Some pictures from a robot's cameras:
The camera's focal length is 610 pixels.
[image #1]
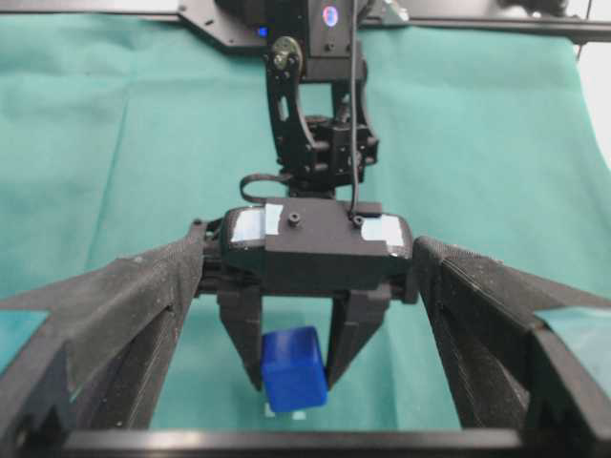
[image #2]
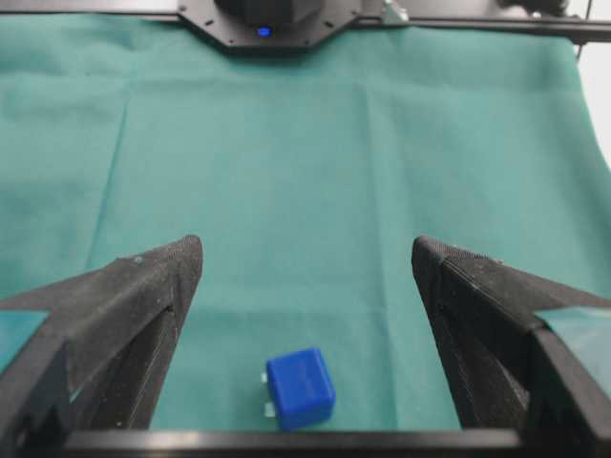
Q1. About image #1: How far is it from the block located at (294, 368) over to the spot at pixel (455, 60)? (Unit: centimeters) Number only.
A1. 43.1

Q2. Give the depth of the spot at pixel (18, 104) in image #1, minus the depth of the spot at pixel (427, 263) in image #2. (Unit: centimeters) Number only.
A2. 44.3

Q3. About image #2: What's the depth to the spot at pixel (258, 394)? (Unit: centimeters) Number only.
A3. 42.9

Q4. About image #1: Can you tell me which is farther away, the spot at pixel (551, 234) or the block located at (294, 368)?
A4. spot at pixel (551, 234)

